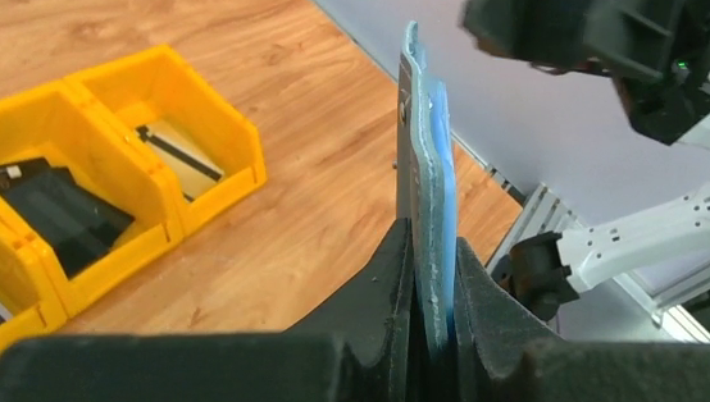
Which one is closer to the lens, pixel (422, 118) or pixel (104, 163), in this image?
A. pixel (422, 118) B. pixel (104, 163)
A
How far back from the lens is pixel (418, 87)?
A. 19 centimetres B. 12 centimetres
B
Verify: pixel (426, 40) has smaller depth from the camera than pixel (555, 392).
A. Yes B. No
B
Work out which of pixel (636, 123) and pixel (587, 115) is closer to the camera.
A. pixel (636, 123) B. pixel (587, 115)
A
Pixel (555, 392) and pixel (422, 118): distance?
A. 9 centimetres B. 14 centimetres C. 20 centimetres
A
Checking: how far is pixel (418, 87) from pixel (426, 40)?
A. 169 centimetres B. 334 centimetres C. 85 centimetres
C
